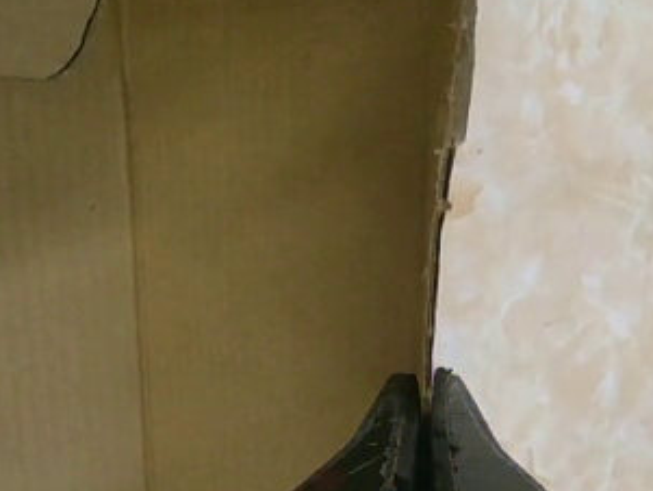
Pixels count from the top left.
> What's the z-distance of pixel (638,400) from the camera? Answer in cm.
~39.5 centimeters
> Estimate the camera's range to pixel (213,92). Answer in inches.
~8.3 inches
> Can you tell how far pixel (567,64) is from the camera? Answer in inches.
~12.2 inches
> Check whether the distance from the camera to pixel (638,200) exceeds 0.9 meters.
no
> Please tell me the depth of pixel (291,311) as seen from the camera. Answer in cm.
~20.9 centimeters
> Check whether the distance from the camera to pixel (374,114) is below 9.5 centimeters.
no
